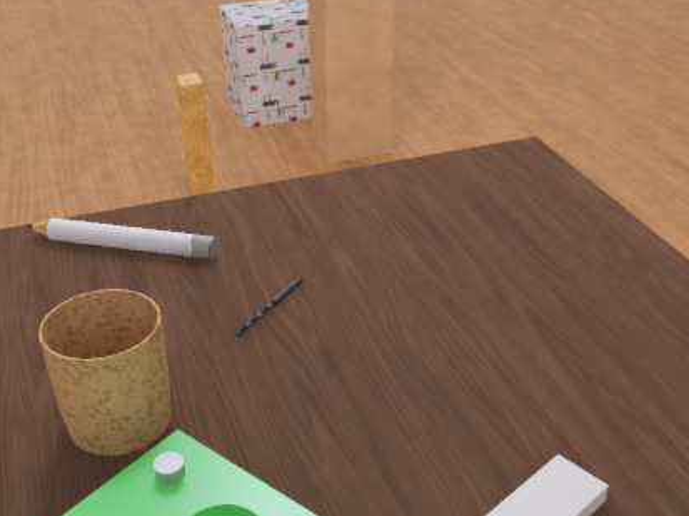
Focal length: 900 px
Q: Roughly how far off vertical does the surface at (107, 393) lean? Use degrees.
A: 1°
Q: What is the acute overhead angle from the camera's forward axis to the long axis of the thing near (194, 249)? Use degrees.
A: 76°
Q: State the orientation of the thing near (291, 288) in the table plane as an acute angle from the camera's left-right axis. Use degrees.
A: 59°
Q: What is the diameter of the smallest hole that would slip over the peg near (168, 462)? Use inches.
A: 0.6 in
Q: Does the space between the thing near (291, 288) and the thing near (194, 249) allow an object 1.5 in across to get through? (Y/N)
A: Y
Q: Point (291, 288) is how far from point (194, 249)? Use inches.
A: 3.1 in
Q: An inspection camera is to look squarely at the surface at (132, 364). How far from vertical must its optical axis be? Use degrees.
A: 90°
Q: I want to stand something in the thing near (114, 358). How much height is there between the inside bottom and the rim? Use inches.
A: 2.5 in
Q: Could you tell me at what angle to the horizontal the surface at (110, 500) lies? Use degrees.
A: 0°
